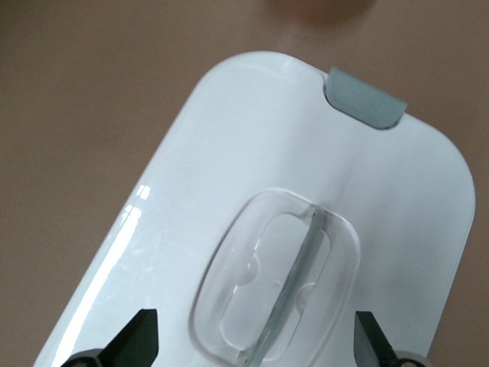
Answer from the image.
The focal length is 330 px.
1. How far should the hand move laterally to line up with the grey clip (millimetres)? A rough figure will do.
71 right
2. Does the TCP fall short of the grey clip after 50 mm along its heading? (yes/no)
Yes
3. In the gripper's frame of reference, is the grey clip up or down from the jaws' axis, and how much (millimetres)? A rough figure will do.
126 up
